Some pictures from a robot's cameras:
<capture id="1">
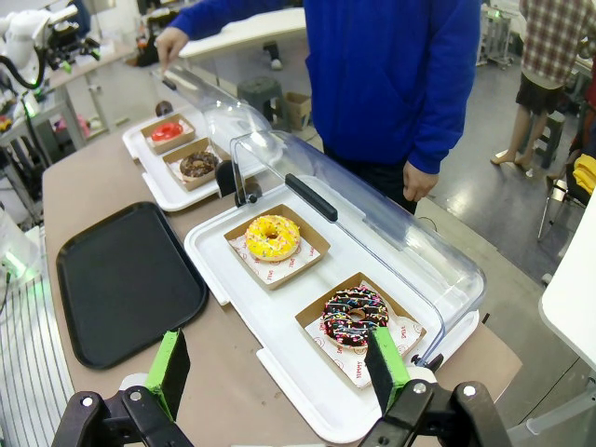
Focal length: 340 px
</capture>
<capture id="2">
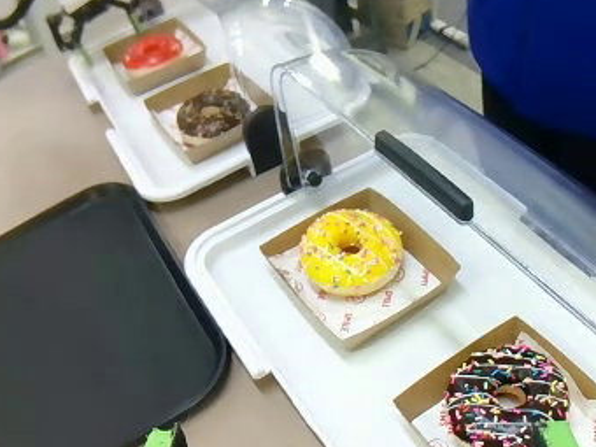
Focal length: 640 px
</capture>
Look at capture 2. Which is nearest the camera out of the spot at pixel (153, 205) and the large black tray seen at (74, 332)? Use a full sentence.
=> In the depth comparison of the spot at pixel (153, 205) and the large black tray seen at (74, 332), the closer one is the large black tray seen at (74, 332).
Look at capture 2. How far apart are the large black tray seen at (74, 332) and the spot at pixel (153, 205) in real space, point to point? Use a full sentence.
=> In the real scene, the large black tray seen at (74, 332) and the spot at pixel (153, 205) are separated by 19.6 cm, point to point.
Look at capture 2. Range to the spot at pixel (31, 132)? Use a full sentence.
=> The spot at pixel (31, 132) has a depth from the camera of 95.8 cm.
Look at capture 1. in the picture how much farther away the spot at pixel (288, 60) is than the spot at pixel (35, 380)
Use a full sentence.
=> The camera's distance to the spot at pixel (288, 60) is greater than its distance to the spot at pixel (35, 380) by 212.6 cm.
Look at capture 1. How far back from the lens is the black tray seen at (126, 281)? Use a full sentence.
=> Along the camera's viewing axis, the black tray seen at (126, 281) is 61.5 cm out.
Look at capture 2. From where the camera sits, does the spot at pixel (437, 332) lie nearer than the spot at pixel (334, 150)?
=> yes
